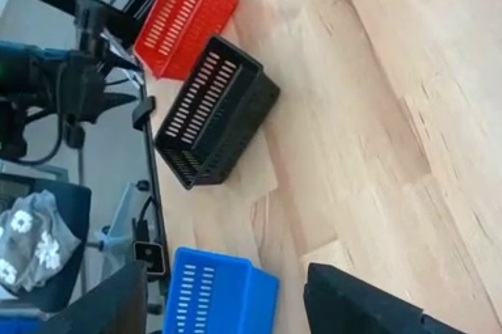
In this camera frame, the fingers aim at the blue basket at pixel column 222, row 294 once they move down.
